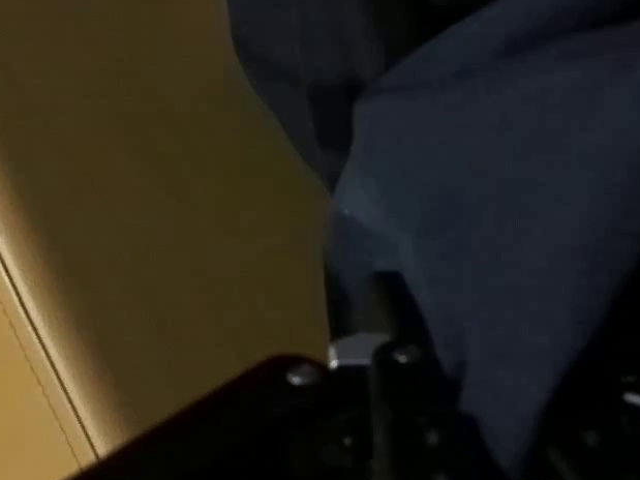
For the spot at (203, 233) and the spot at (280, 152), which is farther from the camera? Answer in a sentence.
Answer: Between the spot at (203, 233) and the spot at (280, 152), the more distant from the lens is the spot at (280, 152).
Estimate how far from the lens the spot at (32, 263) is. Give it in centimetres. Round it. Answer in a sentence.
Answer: Along the camera's viewing axis, the spot at (32, 263) is 25 cm out.
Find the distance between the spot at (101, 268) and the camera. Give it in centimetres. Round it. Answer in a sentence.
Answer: Along the camera's viewing axis, the spot at (101, 268) is 26 cm out.
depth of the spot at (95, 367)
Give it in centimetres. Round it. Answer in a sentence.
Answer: The depth of the spot at (95, 367) is 25 cm.
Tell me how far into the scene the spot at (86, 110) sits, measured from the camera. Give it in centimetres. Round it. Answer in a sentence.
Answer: Along the camera's viewing axis, the spot at (86, 110) is 29 cm out.
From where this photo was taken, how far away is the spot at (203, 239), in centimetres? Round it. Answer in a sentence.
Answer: The spot at (203, 239) is at a depth of 30 cm.
